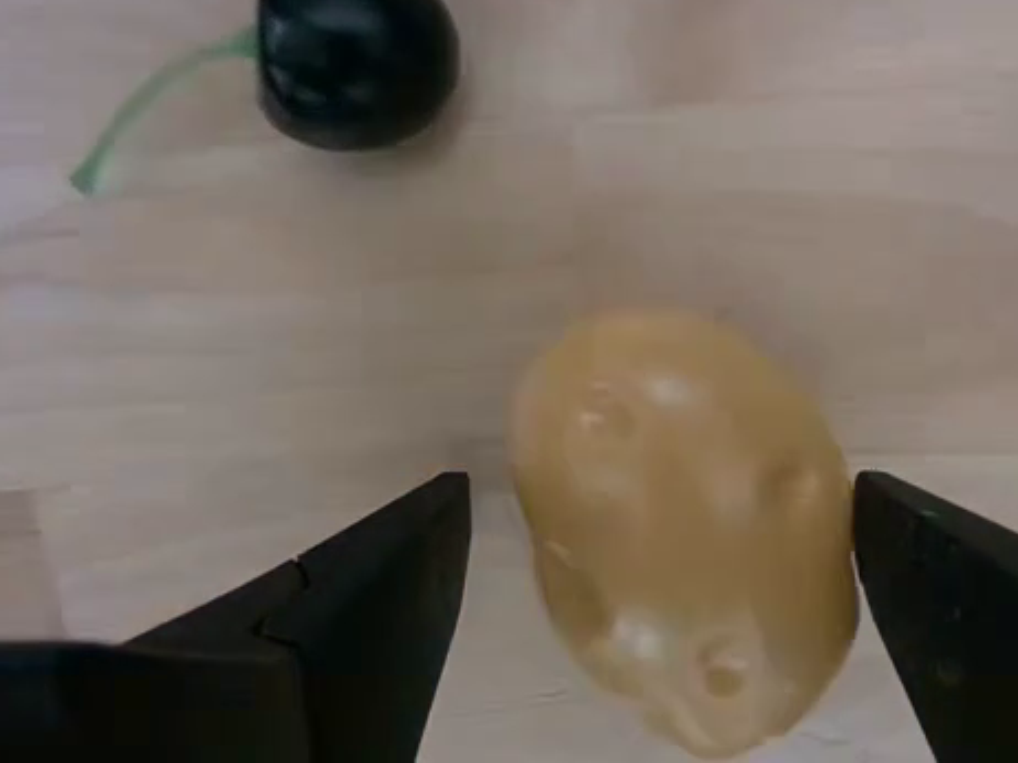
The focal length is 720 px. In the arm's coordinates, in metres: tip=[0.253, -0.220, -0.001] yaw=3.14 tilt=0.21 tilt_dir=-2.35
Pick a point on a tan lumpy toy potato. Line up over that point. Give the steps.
Tan lumpy toy potato: pixel (684, 523)
Where the gripper would land: (645, 498)
Error right in the picture ≈ -0.002 m
Error up in the picture ≈ 0.007 m (as if seen from straight overhead; perspective puts the point's pixel below the landing spot)
Picture right, in the arm's axes = (cos(yaw), sin(yaw)) = (cos(3.14), sin(3.14)) = (-1.000, 0.002)
Picture up, in the arm's axes = (-sin(yaw), cos(yaw)) = (-0.002, -1.000)
Move = error right * picture right + error up * picture up = -0.002 * (-1.000, 0.002) + 0.007 * (-0.002, -1.000) = (0.002, -0.007) m
New position = tip + move = (0.253, -0.220) + (0.002, -0.007) = (0.255, -0.227) m
Distance to move = sqrt(0.002^2 + (-0.007)^2) = 0.007 m
Already lined up (within 0.02 m)? 0.007 < 0.02, so yes
